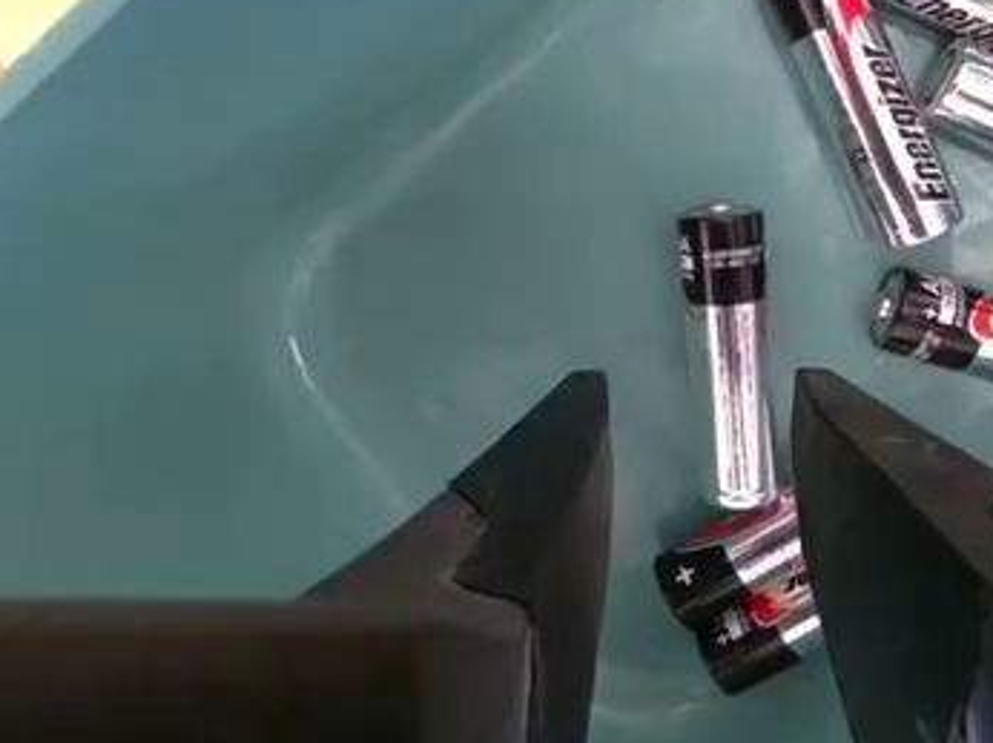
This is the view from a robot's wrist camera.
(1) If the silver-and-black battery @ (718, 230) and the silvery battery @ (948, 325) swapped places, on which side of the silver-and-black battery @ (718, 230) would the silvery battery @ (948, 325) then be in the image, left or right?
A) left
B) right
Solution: A) left
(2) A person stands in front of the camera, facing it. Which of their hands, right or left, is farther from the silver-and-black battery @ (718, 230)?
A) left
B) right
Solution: B) right
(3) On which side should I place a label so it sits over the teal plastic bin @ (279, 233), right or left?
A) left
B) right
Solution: A) left
